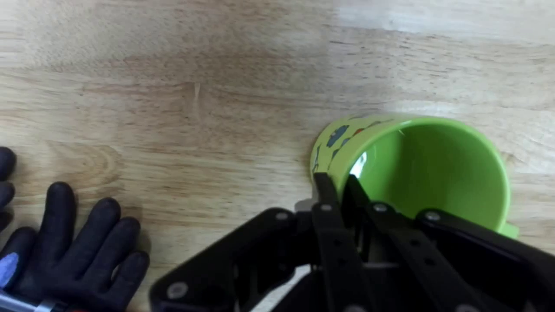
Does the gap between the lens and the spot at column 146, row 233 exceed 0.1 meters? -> yes
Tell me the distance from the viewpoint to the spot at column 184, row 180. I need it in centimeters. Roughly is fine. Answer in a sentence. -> The camera is separated from the spot at column 184, row 180 by 24 centimeters.
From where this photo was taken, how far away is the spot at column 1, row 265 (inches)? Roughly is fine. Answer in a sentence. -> In camera coordinates, the spot at column 1, row 265 has a depth of 9 inches.
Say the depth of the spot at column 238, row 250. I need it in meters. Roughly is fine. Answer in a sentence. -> In camera coordinates, the spot at column 238, row 250 has a depth of 0.10 meters.
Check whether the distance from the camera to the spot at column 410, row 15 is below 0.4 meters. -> yes
